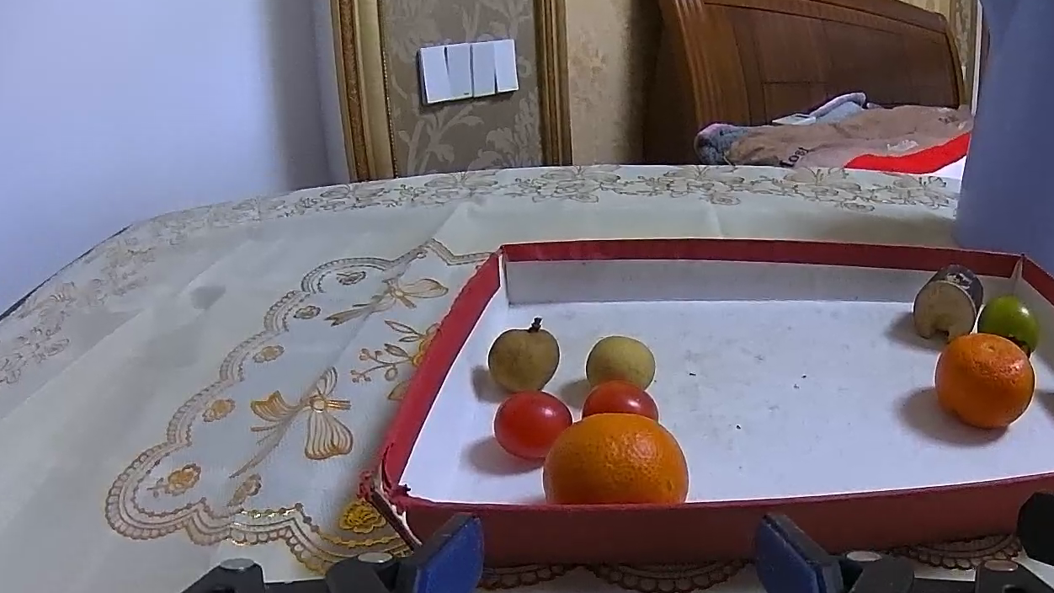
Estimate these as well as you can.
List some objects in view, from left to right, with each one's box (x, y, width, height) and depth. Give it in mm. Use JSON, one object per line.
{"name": "white light switch", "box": [418, 46, 34, 58], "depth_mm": 863}
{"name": "white light switch", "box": [444, 43, 29, 56], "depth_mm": 870}
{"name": "white light switch", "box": [471, 41, 25, 57], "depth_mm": 896}
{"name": "small brown-green fruit", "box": [487, 318, 73, 75], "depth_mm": 255}
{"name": "red cherry tomato", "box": [493, 391, 79, 70], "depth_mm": 224}
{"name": "white light switch", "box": [493, 39, 25, 54], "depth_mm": 940}
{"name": "orange fruit", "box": [543, 414, 146, 91], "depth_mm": 173}
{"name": "red cherry tomato", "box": [582, 380, 77, 41], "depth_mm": 221}
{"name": "small green fruit", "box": [586, 335, 70, 56], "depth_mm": 251}
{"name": "dark cut root piece", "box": [913, 264, 70, 77], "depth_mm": 287}
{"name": "orange fruit", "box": [934, 333, 101, 96], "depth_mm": 223}
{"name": "small green fruit", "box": [977, 295, 63, 60], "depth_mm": 269}

